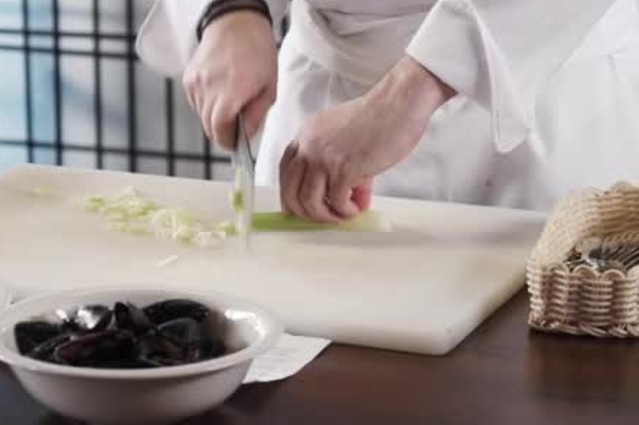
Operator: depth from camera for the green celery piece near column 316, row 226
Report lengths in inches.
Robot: 76.5 in
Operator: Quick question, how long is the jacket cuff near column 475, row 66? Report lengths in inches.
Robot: 5.2 in
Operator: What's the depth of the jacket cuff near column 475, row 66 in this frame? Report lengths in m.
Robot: 1.920 m
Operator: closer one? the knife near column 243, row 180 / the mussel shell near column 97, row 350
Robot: the mussel shell
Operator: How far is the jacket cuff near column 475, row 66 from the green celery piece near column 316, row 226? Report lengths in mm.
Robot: 188 mm
